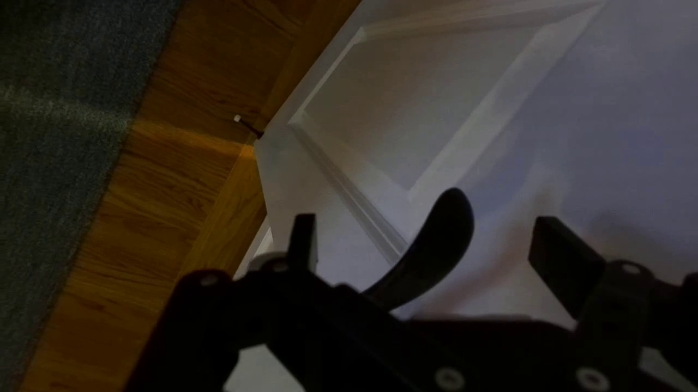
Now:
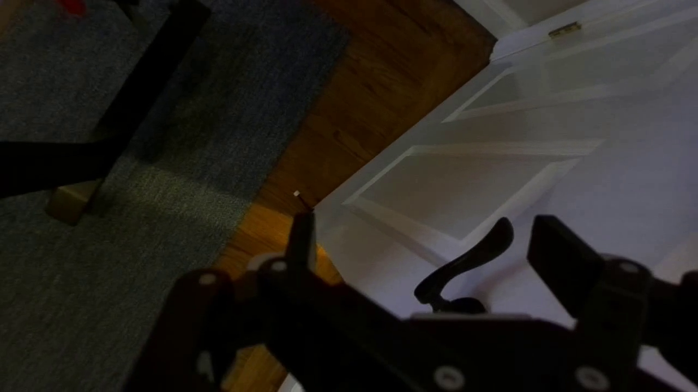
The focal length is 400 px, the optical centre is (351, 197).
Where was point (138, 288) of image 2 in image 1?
[16, 211]
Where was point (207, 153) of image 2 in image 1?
[64, 30]
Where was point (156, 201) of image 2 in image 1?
[8, 99]
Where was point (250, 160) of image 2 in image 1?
[128, 37]
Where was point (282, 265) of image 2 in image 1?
on the gripper
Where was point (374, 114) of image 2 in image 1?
out of view
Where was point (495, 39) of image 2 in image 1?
out of view
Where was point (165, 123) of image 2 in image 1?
out of view
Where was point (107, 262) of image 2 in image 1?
out of view
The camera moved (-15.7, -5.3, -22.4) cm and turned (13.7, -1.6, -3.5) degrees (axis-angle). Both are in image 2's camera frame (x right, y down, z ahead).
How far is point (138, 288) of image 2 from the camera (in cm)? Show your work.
In image 1: (16, 211)
Lens distortion: small
Corrected for the turn = (16, 211) rotated by (-13.7, 1.6, 3.5) degrees = (21, 287)
Parallax in x = 21 − 138 = -117 px
Pixels from centre = 21 − 351 = -330 px
Depth = (focal length × move right − pixels from centre × move ahead) / parallax = (400 × (-15.7) − (-330) × (-22.4)) / (-117) = (-6280 − 7392) / (-117) = -13672 / (-117) = 116.9 cm
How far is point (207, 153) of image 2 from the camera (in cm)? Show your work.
In image 1: (64, 30)
Lens distortion: small
Corrected for the turn = (64, 30) rotated by (-13.7, 1.6, 3.5) degrees = (107, 121)
Parallax in x = 107 − 207 = -100 px
Pixels from centre = 107 − 351 = -244 px
Depth = (focal length × move right − pixels from centre × move ahead) / parallax = (400 × (-15.7) − (-244) × (-22.4)) / (-100) = (-6280 − 5465.6) / (-100) = -11745.6 / (-100) = 117.5 cm
